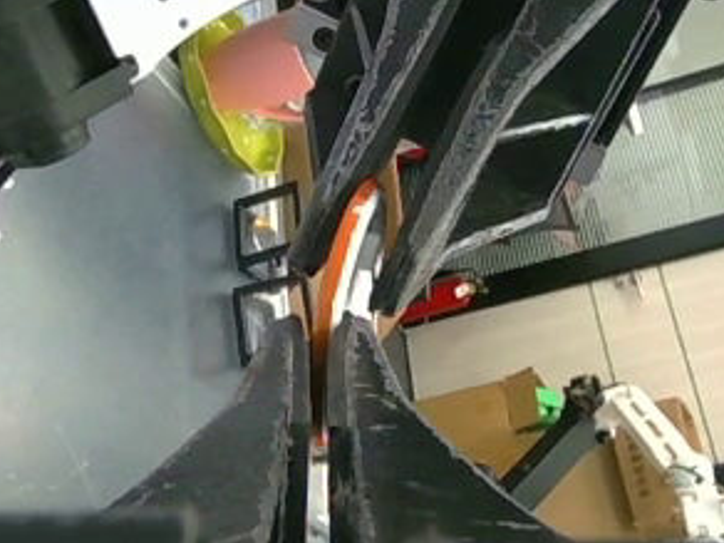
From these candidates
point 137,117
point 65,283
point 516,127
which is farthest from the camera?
point 137,117

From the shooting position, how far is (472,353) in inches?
155.88

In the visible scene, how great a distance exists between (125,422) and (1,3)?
33.2 cm

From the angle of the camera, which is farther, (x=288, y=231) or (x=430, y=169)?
(x=288, y=231)

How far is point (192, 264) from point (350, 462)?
74.7cm

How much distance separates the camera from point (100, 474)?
623 millimetres

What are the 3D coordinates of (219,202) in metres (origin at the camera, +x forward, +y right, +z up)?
(0.905, -0.134, 0.066)

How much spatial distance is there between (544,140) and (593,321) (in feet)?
12.214

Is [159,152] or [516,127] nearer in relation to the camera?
[516,127]

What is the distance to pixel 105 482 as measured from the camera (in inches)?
24.70

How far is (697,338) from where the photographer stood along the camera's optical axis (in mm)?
3644

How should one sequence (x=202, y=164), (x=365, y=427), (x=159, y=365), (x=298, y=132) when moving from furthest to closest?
(x=298, y=132) > (x=202, y=164) > (x=159, y=365) > (x=365, y=427)

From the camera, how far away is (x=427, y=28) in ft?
0.538

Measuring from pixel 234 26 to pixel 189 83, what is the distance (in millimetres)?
100

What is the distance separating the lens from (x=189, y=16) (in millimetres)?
471

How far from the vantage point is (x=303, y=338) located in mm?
130

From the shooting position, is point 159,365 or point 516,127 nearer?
point 516,127

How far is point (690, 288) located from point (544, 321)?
22.31 inches

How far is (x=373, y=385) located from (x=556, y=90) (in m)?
0.111

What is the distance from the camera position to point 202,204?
86.9cm

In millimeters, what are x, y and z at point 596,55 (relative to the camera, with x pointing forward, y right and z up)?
(199, 48, 45)

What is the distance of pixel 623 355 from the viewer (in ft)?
12.212

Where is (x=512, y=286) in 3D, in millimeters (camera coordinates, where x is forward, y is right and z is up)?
(4016, 611, -55)
